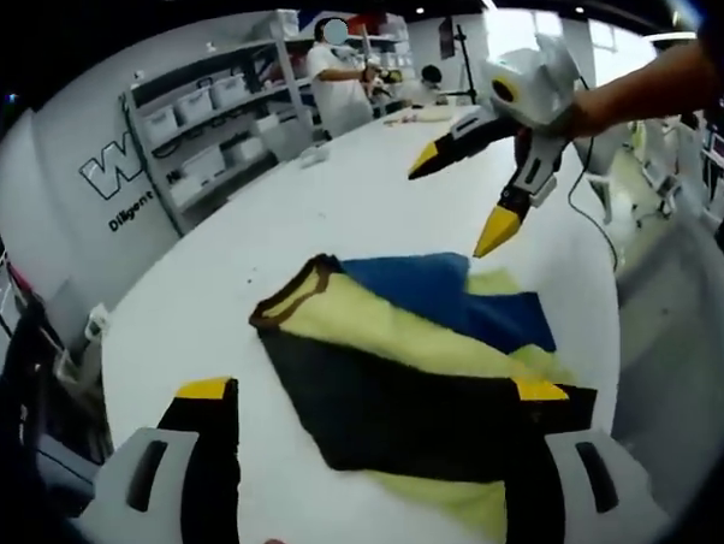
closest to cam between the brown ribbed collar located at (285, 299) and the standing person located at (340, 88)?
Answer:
the brown ribbed collar
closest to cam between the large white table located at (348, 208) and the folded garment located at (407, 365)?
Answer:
the folded garment
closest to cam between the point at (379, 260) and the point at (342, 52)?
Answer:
the point at (379, 260)
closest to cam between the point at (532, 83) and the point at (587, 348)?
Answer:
the point at (532, 83)
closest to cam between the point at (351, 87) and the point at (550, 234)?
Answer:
the point at (550, 234)
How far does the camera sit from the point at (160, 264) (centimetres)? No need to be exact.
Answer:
~69 cm
